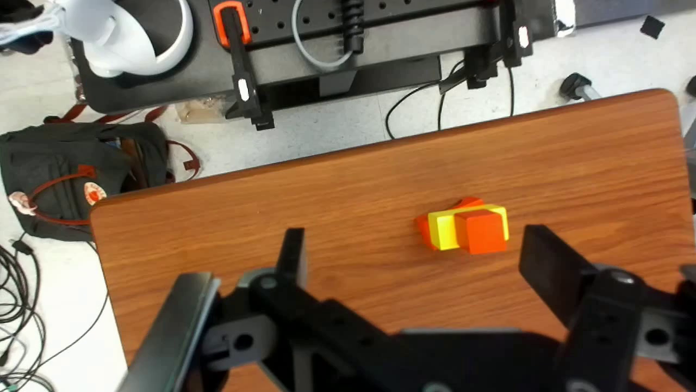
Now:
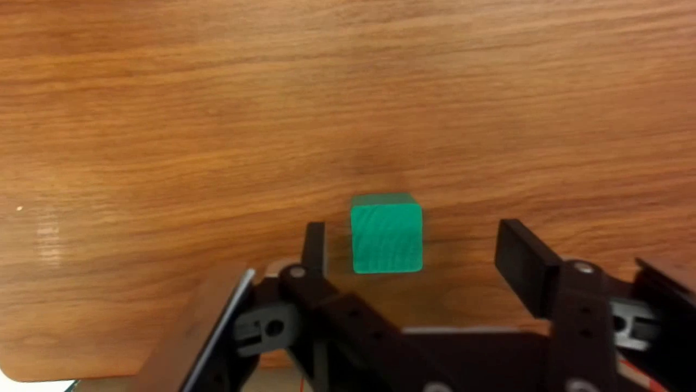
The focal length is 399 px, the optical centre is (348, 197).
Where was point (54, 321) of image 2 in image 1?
out of view
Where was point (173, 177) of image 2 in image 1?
out of view
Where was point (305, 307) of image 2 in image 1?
on the gripper
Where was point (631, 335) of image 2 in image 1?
on the gripper
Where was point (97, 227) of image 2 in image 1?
out of view
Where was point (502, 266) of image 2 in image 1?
on the gripper
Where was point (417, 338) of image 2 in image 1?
on the gripper
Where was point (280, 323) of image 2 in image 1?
on the gripper
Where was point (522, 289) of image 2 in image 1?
on the gripper
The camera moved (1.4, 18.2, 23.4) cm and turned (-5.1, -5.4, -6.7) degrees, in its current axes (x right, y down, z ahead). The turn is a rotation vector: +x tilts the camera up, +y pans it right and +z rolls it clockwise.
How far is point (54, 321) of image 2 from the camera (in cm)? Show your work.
Same point in image 1: out of view, so can't triangulate
Estimated depth ≈ 22.0 cm
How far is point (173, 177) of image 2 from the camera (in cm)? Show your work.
Same point in image 1: out of view, so can't triangulate
Estimated depth ≈ 20.1 cm
